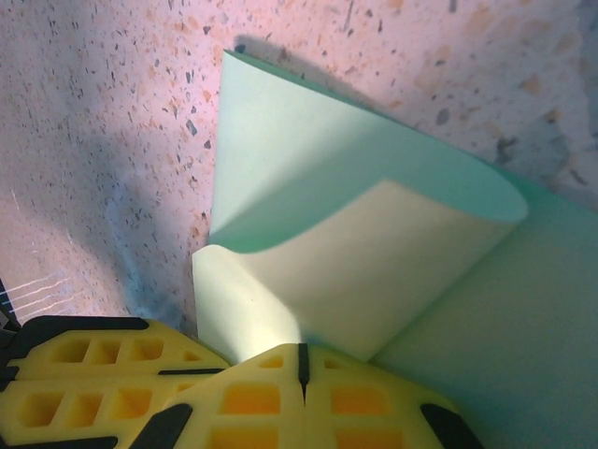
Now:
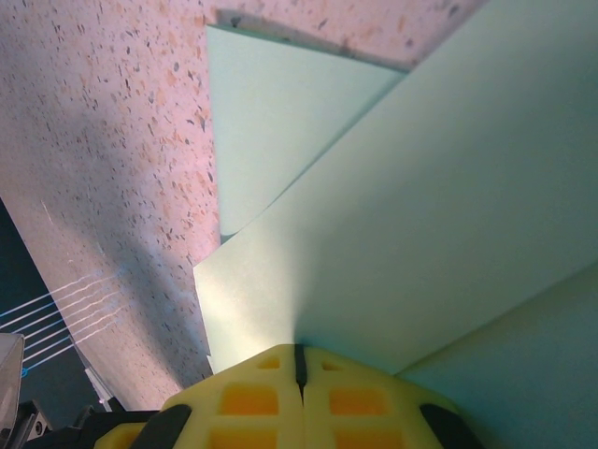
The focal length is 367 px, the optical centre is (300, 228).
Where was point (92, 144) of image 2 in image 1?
[73, 130]
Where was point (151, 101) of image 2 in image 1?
[133, 91]
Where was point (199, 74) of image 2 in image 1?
[175, 70]
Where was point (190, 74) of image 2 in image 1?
[167, 69]
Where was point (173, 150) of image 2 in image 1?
[148, 134]
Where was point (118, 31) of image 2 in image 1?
[109, 30]
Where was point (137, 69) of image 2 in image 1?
[123, 63]
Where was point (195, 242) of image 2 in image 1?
[161, 220]
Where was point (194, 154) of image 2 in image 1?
[166, 138]
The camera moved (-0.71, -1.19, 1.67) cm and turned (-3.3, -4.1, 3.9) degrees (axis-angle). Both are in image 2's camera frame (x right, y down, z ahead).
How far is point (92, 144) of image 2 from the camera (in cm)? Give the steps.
Same point in image 1: (73, 130)
Lens distortion: small
Corrected for the turn = (73, 130) rotated by (3.3, 4.1, -3.9) degrees = (98, 126)
Shift in y = 126 - 144 = -18 px
Pixels from centre = 126 - 228 = -102 px
Depth = (focal length * move down - pixels from centre * move ahead) / shift = (367 * (-1.19) - (-102) * 1.67) / (-18) = (-436.73 - (-170.34)) / (-18) = -266.39 / (-18) = 14.8 cm
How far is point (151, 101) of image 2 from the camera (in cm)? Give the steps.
Same point in image 1: (133, 91)
Lens distortion: small
Corrected for the turn = (133, 91) rotated by (3.3, 4.1, -3.9) degrees = (151, 82)
Shift in y = 82 - 101 = -19 px
Pixels from centre = 82 - 228 = -146 px
Depth = (focal length * move down - pixels from centre * move ahead) / shift = (367 * (-1.19) - (-146) * 1.67) / (-19) = (-436.73 - (-243.82)) / (-19) = -192.91 / (-19) = 10.2 cm
